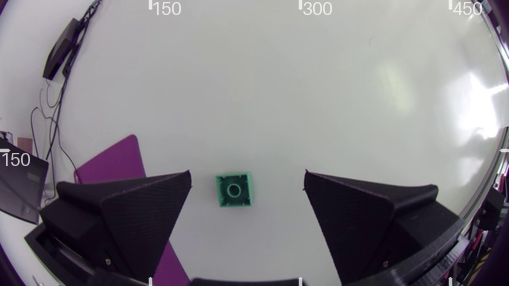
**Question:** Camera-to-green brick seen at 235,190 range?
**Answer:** 16.9 centimetres

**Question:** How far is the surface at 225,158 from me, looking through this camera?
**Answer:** 19.0 centimetres

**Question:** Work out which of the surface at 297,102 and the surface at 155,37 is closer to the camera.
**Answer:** The surface at 297,102

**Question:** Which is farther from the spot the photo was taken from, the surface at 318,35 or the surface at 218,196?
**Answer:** The surface at 318,35

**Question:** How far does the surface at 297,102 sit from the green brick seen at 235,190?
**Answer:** 11.1 centimetres

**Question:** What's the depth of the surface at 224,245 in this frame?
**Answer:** 17.7 centimetres

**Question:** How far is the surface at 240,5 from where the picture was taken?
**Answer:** 21.4 centimetres

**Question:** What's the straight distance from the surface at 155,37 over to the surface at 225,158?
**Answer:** 22.5 centimetres

